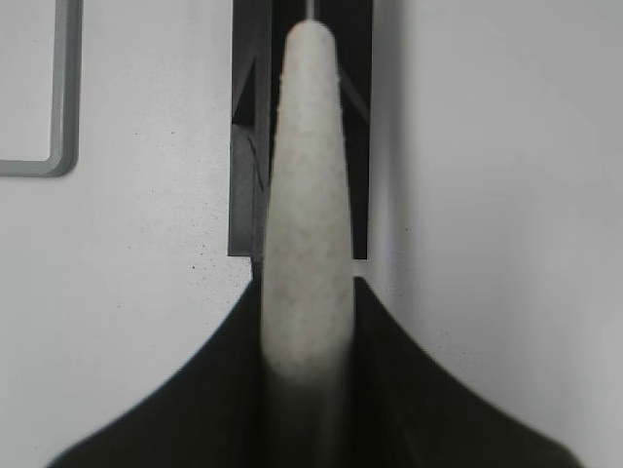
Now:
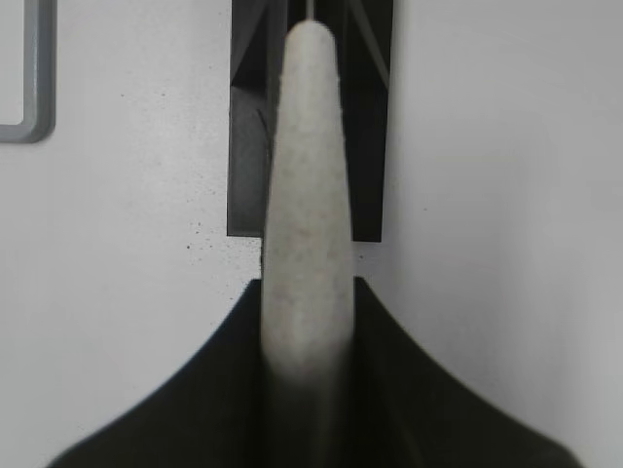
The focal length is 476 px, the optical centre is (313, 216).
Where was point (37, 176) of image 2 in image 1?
[60, 206]
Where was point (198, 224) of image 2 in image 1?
[202, 246]
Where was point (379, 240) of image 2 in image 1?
[365, 258]
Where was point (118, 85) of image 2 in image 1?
[133, 125]
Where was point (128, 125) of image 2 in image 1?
[141, 159]
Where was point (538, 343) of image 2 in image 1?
[516, 352]
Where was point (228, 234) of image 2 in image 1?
[229, 254]
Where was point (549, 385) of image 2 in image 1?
[528, 392]
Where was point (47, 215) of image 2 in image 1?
[67, 241]
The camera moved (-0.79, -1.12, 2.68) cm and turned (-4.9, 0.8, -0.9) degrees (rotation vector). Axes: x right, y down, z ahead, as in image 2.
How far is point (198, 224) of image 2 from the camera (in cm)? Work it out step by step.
Match in image 1: (202, 246)
Lens distortion: small
With the camera's turn undone = (202, 246) rotated by (4.9, -0.8, 0.9) degrees = (195, 203)
Parallax in y = 203 - 224 = -21 px
Pixels from centre = 203 - 216 = -13 px
Depth = (focal length * move down - pixels from centre * move ahead) / parallax = (476 * (-1.12) - (-13) * 2.68) / (-21) = (-533.12 - (-34.84)) / (-21) = -498.28 / (-21) = 23.7 cm
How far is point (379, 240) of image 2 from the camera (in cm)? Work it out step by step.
Match in image 1: (365, 258)
Lens distortion: small
With the camera's turn undone = (365, 258) rotated by (4.9, -0.8, 0.9) degrees = (358, 218)
Parallax in y = 218 - 240 = -22 px
Pixels from centre = 218 - 216 = 2 px
Depth = (focal length * move down - pixels from centre * move ahead) / parallax = (476 * (-1.12) - 2 * 2.68) / (-22) = (-533.12 - 5.36) / (-22) = -538.48 / (-22) = 24.5 cm
